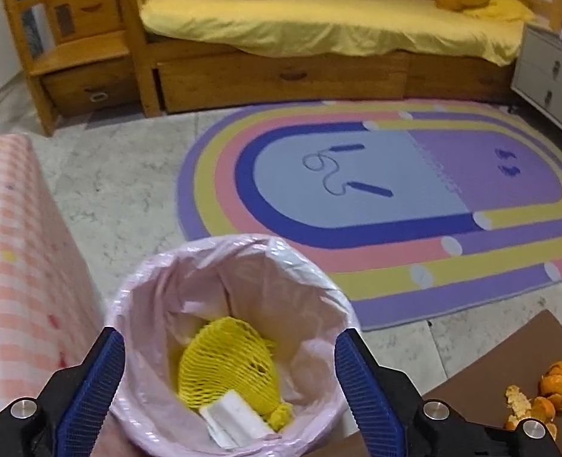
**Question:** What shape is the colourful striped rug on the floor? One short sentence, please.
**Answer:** The rug is a long oval with rounded ends.

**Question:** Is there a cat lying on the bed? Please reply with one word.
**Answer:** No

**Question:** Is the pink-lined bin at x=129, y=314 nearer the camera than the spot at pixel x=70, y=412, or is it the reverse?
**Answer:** The spot at pixel x=70, y=412

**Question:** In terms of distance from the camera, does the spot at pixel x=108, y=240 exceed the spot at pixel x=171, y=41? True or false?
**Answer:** False

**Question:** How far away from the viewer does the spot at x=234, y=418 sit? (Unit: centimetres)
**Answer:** 43.3 centimeters

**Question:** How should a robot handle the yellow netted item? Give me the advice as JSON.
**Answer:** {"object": "yellow netted item", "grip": "gentle pinch on a bunched part", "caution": "lift slowly so the mesh does not snag on the gripper or pull the liner"}

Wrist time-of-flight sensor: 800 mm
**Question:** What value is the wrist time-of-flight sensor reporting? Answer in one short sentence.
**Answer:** The wrist time-of-flight sensor reads 800 mm.

